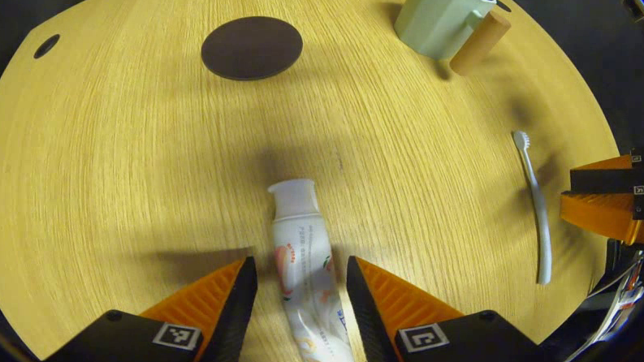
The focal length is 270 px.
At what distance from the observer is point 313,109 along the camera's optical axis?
0.202m

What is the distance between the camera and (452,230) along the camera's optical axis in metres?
0.192

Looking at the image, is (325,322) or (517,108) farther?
(517,108)

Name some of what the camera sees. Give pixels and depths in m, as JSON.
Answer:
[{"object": "desktop", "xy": [109, 170], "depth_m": 0.170}]

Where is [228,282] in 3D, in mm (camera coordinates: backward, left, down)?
(-115, 45, 59)

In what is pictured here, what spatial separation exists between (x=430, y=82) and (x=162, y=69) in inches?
10.73

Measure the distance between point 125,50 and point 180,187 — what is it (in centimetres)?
21.1

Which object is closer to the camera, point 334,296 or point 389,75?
point 334,296

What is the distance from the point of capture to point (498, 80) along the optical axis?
0.251 meters

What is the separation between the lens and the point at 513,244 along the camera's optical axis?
19.8 centimetres

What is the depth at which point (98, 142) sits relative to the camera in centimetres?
17.2

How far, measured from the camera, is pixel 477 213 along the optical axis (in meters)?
0.200

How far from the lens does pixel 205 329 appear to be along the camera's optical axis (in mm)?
78

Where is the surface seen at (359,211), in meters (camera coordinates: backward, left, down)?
(-0.186, -0.027, 0.025)

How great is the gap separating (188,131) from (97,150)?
9.9 cm

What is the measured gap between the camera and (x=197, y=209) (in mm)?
172

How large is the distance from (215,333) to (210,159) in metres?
0.144
